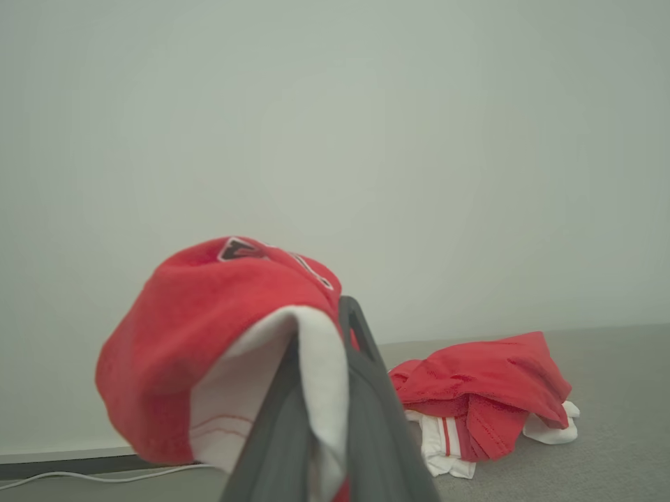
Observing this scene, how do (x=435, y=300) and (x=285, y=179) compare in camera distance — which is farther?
(x=435, y=300)

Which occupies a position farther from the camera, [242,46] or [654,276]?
[654,276]

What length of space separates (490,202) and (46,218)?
2.667ft

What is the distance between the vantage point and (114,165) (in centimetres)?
55.6

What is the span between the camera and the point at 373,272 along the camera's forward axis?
0.697 metres

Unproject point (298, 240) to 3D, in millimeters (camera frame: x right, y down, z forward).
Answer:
(-70, -19, 651)

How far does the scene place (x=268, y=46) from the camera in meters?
0.549

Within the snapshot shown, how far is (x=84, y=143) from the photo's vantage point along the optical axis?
21.16 inches

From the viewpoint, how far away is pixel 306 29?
0.551 metres

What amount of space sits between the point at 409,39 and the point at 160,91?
42.3 cm

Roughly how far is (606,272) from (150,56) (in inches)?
40.49

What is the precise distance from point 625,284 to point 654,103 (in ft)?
1.347

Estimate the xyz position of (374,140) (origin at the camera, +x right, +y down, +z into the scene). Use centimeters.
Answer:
(7.0, -19.9, 62.1)

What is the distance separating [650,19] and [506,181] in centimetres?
41.9

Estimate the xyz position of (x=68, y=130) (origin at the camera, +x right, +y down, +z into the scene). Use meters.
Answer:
(-0.429, -0.195, 0.528)

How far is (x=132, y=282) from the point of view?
2.009 feet

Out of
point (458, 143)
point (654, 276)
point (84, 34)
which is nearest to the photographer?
point (84, 34)

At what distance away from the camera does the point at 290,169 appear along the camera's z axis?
61.1cm

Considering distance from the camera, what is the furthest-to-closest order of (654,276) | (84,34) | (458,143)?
(654,276) > (458,143) > (84,34)

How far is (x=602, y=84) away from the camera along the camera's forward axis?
2.186 feet

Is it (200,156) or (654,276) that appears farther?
(654,276)

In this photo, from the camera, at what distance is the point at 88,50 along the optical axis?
1.650ft

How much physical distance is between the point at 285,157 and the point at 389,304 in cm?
36.4
